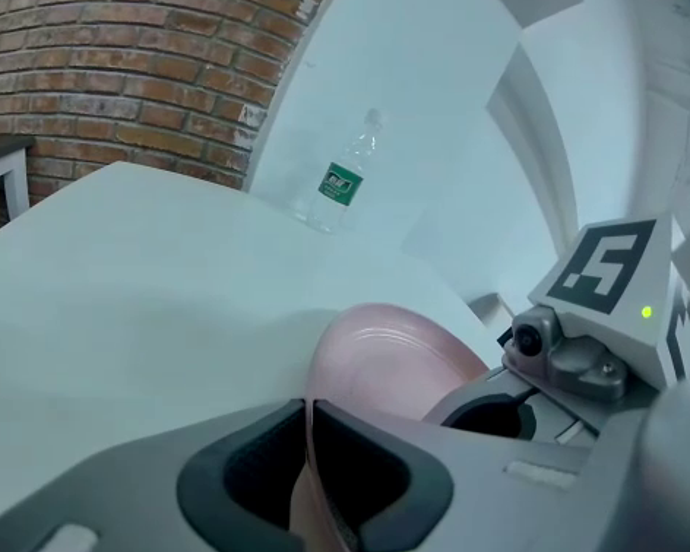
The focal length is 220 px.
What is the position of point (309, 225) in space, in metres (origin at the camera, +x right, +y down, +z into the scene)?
(-0.064, -0.094, 0.401)

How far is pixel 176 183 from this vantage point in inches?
11.19

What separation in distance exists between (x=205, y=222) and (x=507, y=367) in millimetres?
327

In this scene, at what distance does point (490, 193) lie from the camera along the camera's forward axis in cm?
90.9

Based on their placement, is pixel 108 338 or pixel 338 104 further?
pixel 338 104

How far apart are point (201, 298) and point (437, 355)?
0.777ft

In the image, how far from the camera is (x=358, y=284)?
32.0 centimetres

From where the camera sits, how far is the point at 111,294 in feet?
0.34

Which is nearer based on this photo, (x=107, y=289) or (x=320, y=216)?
(x=107, y=289)

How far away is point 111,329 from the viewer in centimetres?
8.8

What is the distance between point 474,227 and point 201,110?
113.0 cm

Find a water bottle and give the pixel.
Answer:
(344, 175)

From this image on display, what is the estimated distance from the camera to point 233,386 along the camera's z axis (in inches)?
4.44

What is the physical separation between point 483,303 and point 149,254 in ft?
6.15

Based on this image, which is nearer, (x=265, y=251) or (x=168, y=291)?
(x=168, y=291)

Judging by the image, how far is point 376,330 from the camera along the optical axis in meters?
0.20

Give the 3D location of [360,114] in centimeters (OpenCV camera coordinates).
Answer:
(3.8, -30.8, 38.1)

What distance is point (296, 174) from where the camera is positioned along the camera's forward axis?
1.340 ft

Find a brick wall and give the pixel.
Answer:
[85, 60]
